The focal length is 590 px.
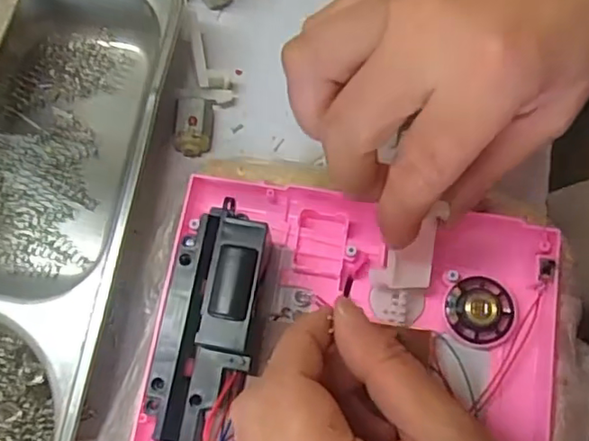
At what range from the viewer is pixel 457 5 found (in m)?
0.180

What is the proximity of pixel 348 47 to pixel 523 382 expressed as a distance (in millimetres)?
154

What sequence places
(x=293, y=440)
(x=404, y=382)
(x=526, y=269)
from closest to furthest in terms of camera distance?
(x=293, y=440) → (x=404, y=382) → (x=526, y=269)

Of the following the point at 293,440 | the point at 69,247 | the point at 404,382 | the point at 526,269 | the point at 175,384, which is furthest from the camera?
the point at 69,247

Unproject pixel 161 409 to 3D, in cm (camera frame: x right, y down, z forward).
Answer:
(-5.1, 7.3, 22.9)

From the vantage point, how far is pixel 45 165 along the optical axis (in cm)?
30.4

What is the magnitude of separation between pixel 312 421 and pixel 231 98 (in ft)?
0.641

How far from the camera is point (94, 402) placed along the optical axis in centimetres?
28.0

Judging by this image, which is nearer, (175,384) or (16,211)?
(175,384)

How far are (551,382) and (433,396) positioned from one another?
7.9 centimetres

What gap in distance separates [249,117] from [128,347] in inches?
5.29

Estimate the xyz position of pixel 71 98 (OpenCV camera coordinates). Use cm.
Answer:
(-11.8, -6.4, 31.3)

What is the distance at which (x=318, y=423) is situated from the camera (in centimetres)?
17.1

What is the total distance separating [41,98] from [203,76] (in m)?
0.086

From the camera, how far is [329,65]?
196mm

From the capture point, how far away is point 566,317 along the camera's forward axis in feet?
0.829

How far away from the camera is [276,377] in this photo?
0.604ft

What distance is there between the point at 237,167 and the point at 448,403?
13.9cm

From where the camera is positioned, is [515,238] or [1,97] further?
[1,97]

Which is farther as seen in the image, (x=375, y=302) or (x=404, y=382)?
(x=375, y=302)

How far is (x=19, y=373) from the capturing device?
0.246 meters

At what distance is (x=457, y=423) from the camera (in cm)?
18.6

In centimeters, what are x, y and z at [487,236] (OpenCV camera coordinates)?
(8.6, 0.7, 26.5)
